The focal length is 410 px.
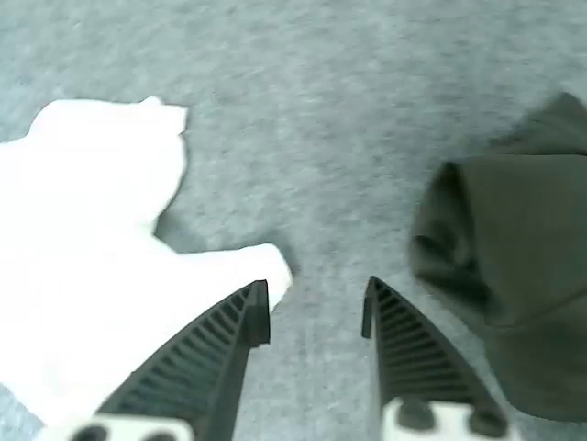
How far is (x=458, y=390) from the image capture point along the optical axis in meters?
0.083

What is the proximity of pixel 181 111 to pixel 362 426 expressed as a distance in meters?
0.239

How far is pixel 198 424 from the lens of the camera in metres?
0.076

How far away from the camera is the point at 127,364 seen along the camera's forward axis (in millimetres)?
284

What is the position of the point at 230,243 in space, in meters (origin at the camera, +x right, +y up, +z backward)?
(-0.042, -0.016, -0.280)

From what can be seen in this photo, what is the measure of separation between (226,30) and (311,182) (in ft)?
0.409

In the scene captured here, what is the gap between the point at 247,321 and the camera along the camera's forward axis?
117 millimetres

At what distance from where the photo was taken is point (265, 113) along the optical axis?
283 mm

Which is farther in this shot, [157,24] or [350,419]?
[157,24]

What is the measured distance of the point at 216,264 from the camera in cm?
27.4

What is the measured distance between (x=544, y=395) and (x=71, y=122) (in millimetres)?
347

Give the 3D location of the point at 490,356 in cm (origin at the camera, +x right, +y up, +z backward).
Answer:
(11.8, -8.1, -24.8)

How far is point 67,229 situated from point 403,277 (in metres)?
0.223

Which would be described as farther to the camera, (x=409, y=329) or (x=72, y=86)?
(x=72, y=86)

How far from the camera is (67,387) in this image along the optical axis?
0.945ft

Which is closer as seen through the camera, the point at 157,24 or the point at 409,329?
the point at 409,329

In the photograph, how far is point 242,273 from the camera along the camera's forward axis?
10.39 inches

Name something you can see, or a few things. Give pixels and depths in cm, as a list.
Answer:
- white shirt (83, 266): 28.0 cm
